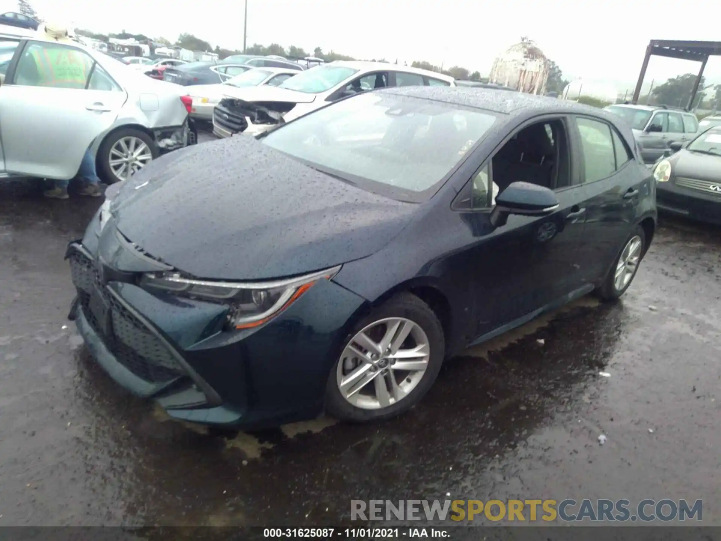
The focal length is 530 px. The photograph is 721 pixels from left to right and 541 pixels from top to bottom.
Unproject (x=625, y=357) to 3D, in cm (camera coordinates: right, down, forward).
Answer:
(188, 62, 380)

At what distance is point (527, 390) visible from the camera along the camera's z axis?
3248 millimetres

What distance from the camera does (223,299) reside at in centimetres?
220

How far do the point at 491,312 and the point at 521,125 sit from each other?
3.65 ft

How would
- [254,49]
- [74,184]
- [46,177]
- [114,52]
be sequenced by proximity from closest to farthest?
[46,177]
[74,184]
[114,52]
[254,49]

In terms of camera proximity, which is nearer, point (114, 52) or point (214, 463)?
point (214, 463)

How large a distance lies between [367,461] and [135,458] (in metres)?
1.04

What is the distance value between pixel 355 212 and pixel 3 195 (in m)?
4.65

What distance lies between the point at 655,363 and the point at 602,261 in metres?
0.81

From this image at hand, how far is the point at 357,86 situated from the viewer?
869cm

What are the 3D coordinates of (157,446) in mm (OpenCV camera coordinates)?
(-927, 806, 2443)

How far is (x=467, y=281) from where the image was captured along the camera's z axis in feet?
9.24

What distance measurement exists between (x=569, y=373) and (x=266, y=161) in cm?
235

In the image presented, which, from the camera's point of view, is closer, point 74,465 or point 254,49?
point 74,465

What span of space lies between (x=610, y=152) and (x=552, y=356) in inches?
62.2

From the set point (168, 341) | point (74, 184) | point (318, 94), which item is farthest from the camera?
point (318, 94)

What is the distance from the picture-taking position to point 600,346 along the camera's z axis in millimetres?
3900

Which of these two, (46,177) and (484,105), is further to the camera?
(46,177)

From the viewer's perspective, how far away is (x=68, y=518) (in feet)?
6.77

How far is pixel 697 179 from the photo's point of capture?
711 centimetres

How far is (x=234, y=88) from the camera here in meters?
10.6

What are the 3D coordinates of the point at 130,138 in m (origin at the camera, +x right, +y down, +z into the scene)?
(-2.44, -1.39, 5.66)

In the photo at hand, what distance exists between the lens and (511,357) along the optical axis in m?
3.58
